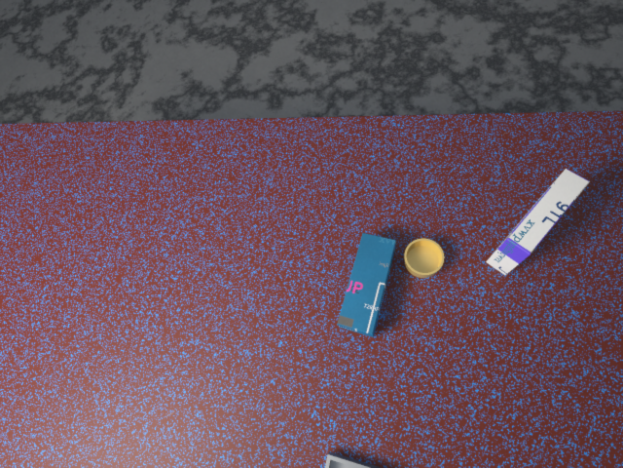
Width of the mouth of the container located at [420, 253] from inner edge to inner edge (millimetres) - 36 millimeters
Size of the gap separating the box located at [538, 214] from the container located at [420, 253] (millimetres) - 45 millimeters
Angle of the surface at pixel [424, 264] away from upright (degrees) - 90 deg
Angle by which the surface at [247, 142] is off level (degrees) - 0 deg
